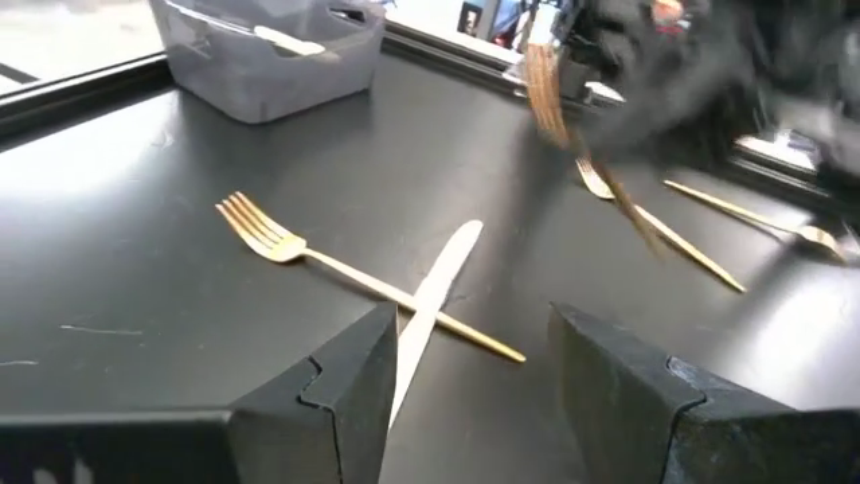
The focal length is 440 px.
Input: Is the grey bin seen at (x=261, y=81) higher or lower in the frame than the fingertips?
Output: The grey bin seen at (x=261, y=81) is higher in the frame.
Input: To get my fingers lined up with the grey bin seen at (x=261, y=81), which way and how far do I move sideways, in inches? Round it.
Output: 6 inches left.
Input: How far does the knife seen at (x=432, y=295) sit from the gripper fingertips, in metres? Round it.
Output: Distance is 0.18 metres.
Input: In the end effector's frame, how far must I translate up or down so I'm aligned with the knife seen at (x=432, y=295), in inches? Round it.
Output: The gripper should go 3 inches down.
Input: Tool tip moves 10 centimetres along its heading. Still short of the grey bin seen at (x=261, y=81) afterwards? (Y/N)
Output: Y
